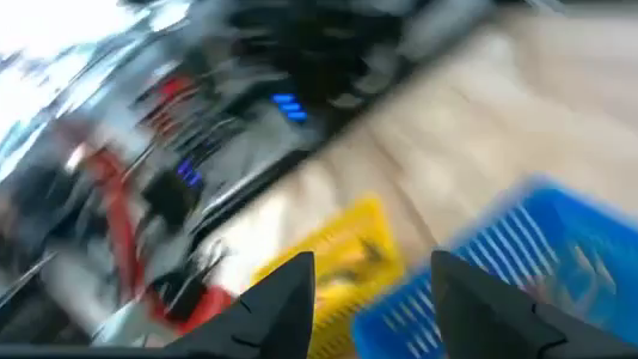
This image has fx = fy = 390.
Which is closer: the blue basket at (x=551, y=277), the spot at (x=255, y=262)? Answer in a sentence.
When the blue basket at (x=551, y=277) and the spot at (x=255, y=262) are compared by distance to the camera, the closer is the blue basket at (x=551, y=277).
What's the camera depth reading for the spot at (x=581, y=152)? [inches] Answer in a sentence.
From the viewpoint of this photo, the spot at (x=581, y=152) is 12.0 in away.
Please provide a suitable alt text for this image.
A blurred, tilted view from a gripper camera shows a blue basket and a yellow basket on a pale surface.
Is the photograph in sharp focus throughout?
No, much of the photograph is noticeably blurred.
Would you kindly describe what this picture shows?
The picture shows a blurred view past dark gripper fingers towards a yellow basket and a blue basket on a light surface, with dark equipment, blue lights and red shapes on the left.
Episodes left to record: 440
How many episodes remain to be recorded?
There are 440 episodes left to record.
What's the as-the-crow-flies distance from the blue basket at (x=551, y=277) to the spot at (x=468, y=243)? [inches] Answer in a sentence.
As the crow flies, the blue basket at (x=551, y=277) to the spot at (x=468, y=243) is 2.3 in.
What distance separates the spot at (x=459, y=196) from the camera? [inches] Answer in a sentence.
The estimated depth of the spot at (x=459, y=196) from the camera is 14.4 in.
